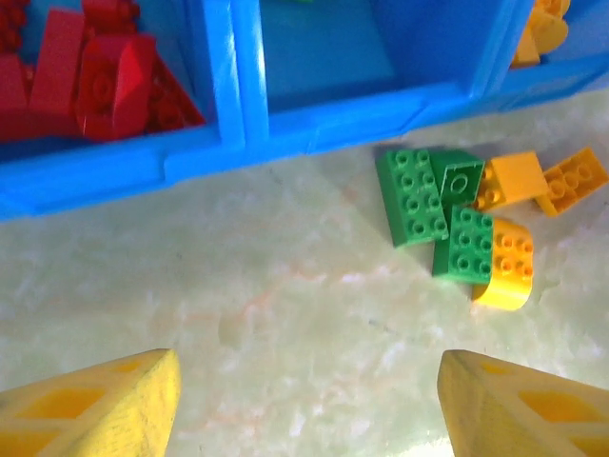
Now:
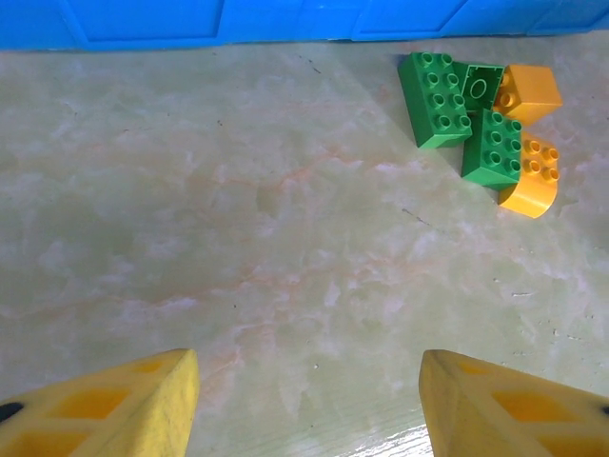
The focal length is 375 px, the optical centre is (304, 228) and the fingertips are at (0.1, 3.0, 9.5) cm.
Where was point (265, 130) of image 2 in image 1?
[226, 256]
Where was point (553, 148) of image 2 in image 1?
[528, 238]
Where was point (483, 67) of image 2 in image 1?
[462, 166]
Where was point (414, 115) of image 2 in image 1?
[390, 212]
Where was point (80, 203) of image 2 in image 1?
[44, 362]
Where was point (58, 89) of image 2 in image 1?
[17, 245]
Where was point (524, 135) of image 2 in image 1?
[498, 227]
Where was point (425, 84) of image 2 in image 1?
[400, 186]
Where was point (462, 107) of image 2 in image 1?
[439, 208]
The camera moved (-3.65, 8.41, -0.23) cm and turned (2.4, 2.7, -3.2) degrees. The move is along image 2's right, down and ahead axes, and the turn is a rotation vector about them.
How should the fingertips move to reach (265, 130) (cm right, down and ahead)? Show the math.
In image 1: (226, 256)
Lens distortion: small
Corrected for the turn = (226, 256) rotated by (-2.4, -2.7, 3.2) degrees = (205, 267)
Parallax in y = 267 - 130 = 137 px
Pixels from centre = 267 - 228 = 39 px
Depth = (focal length * move down - pixels from centre * move ahead) / parallax = (375 * 8.41 - 39 * (-0.23)) / 137 = (3153.75 - (-8.97)) / 137 = 3162.72 / 137 = 23.1 cm
Right of the camera = (x - centre x) * depth / focal length = (265 - 304) * 23.1 / 375 = -2.4 cm
Down from the camera = (y - centre y) * depth / focal length = (130 - 228) * 23.1 / 375 = -6.0 cm
Offset = (right, down, depth) - fingertips = (-2.4, -6.0, 23.1) - (0.1, 3.0, 9.5) = (-2.5, -9.0, 13.6) cm
Is that point where the fingertips would close? no
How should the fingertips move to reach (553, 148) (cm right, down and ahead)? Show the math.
In image 1: (528, 238)
Lens distortion: small
Corrected for the turn = (528, 238) rotated by (-2.4, -2.7, 3.2) degrees = (504, 265)
Parallax in y = 265 - 148 = 117 px
Pixels from centre = 265 - 228 = 37 px
Depth = (focal length * move down - pixels from centre * move ahead) / parallax = (375 * 8.41 - 37 * (-0.23)) / 117 = (3153.75 - (-8.51)) / 117 = 3162.26 / 117 = 27.0 cm
Right of the camera: about 18.1 cm
Down from the camera: about -5.8 cm
Offset = (right, down, depth) - fingertips = (18.1, -5.8, 27.0) - (0.1, 3.0, 9.5) = (18.0, -8.8, 17.5) cm
Is that point where the fingertips would close? no
